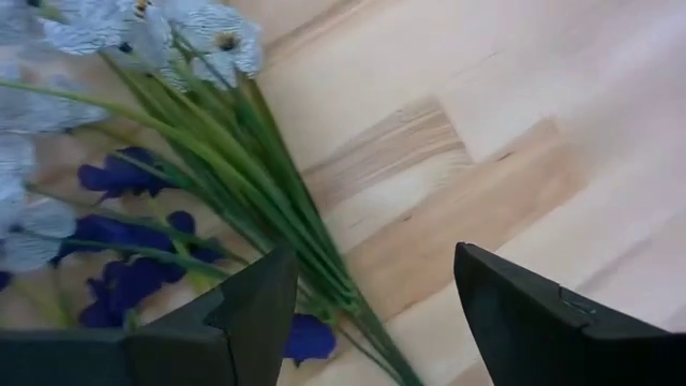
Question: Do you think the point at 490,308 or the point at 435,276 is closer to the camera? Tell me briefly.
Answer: The point at 490,308 is closer.

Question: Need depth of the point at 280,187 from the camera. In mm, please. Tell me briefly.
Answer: Close to 154 mm.

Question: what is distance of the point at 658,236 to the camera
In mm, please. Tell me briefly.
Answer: 189 mm from the camera.

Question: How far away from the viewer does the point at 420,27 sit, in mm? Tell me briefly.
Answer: Looks like 166 mm.

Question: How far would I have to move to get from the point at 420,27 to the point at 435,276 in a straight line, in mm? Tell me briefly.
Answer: My estimate is 122 mm.

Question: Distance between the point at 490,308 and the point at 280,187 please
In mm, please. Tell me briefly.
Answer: Estimated: 100 mm.

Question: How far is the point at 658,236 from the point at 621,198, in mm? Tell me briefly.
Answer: Just about 32 mm.

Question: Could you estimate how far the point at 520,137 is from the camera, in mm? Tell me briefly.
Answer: It's roughly 176 mm from the lens.

